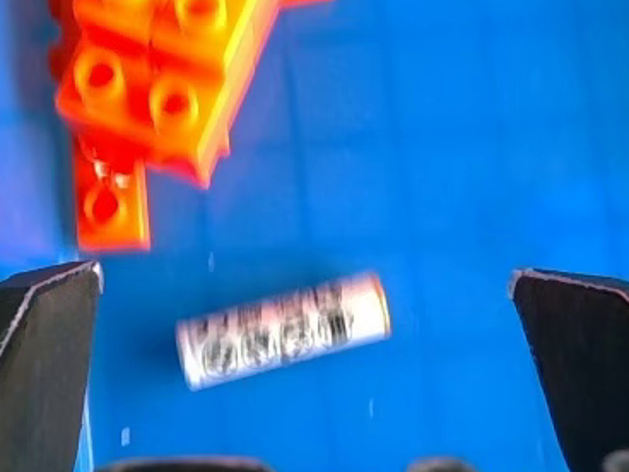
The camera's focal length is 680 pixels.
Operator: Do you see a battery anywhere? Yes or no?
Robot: Yes
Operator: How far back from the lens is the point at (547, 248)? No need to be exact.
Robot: 17 centimeters
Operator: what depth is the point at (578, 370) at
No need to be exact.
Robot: 9 centimeters
